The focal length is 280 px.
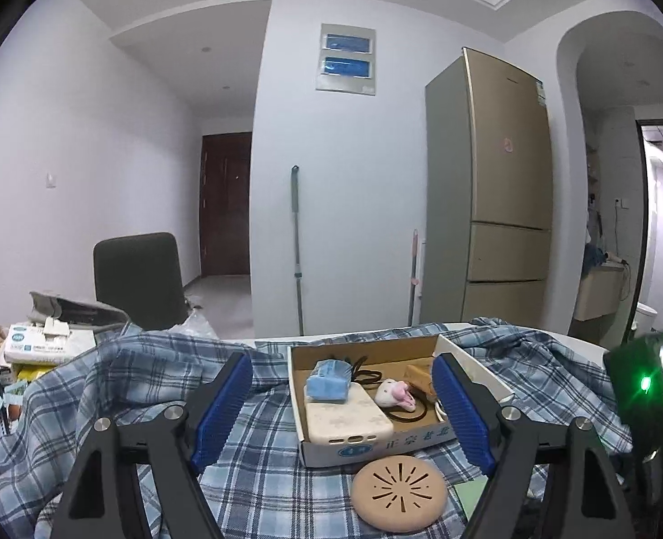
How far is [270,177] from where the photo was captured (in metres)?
1.350

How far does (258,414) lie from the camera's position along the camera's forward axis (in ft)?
0.919

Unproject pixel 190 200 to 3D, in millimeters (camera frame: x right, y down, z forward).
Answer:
(-1980, -979, 3463)

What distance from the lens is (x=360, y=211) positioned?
143.4cm

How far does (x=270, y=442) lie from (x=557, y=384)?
40.0 cm

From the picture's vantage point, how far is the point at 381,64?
1.276m

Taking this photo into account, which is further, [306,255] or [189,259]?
[189,259]

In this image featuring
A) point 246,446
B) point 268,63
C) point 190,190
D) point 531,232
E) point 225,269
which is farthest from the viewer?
point 225,269

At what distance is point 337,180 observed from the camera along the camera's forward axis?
1.392 metres

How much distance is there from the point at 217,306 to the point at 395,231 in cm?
214.7

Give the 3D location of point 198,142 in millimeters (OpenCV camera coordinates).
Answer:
(-1994, -1900, 3492)

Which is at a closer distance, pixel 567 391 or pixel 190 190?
pixel 567 391

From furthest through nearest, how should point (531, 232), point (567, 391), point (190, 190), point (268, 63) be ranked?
point (190, 190) → point (268, 63) → point (531, 232) → point (567, 391)

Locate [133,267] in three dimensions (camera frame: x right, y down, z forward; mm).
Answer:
(-705, -17, 803)

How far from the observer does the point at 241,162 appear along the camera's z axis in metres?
3.725

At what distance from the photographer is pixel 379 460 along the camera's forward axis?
200 millimetres

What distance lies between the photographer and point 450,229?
1206 millimetres

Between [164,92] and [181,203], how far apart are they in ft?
4.815

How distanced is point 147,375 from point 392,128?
1530mm

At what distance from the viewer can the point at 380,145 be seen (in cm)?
137.9

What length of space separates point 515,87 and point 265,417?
1.522 meters

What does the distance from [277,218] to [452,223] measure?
0.857 meters

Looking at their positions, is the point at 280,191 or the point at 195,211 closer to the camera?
the point at 280,191
